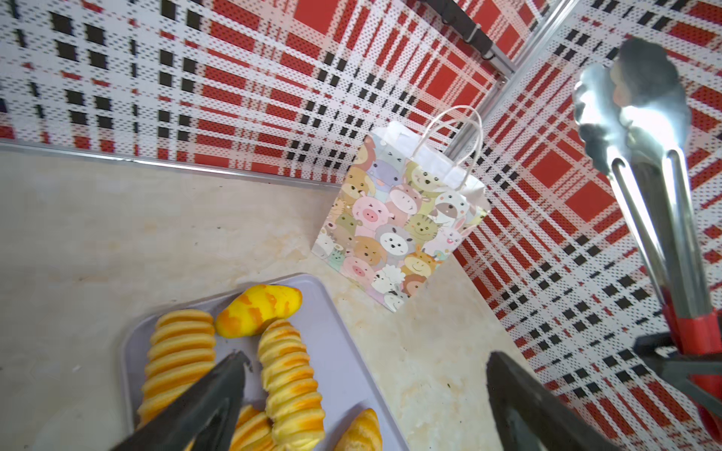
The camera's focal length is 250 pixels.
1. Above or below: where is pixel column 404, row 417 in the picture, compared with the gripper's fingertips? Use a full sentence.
In the picture, pixel column 404, row 417 is below the gripper's fingertips.
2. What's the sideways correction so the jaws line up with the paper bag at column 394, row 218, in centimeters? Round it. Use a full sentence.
The lateral move that lines the hand up with the paper bag at column 394, row 218 is 5 cm to the right.
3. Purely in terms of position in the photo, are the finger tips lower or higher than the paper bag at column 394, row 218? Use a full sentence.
In the photo, the finger tips appear lower than the paper bag at column 394, row 218.
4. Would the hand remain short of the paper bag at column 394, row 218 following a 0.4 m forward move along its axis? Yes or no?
no
